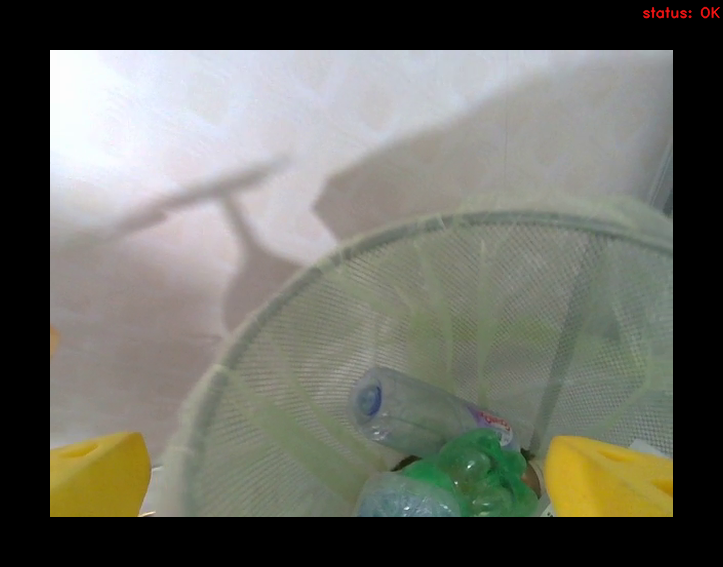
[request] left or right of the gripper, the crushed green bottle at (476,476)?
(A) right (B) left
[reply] (A) right
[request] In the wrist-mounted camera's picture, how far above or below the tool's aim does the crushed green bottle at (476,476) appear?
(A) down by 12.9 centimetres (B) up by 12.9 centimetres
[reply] (A) down by 12.9 centimetres
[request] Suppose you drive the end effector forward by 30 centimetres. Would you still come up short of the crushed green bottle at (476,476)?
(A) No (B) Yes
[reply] (A) No
